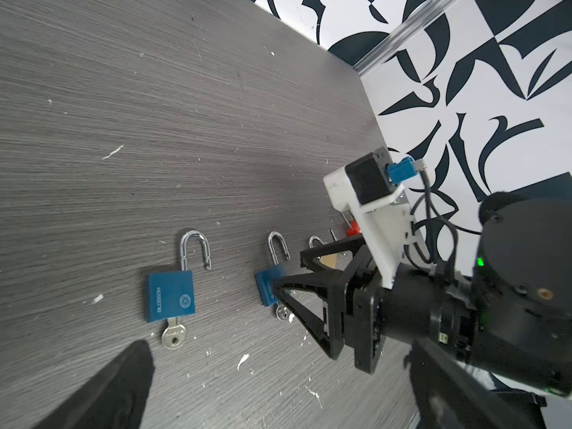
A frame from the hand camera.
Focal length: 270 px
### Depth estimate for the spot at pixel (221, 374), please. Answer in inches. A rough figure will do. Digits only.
9

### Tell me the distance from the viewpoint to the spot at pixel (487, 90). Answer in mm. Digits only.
642

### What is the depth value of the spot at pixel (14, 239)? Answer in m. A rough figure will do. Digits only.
0.17

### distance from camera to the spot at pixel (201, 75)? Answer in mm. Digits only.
340

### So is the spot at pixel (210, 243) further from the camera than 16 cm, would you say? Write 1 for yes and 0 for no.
1

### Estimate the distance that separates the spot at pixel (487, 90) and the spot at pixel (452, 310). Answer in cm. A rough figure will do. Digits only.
68

